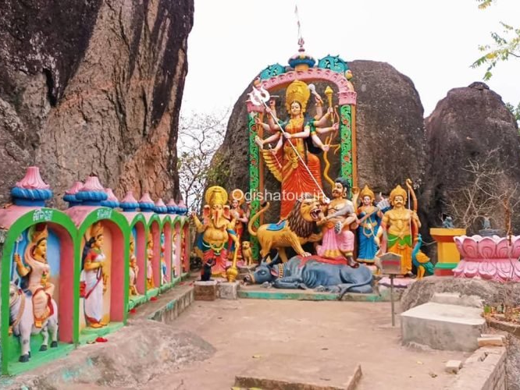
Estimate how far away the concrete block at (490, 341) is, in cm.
499.2
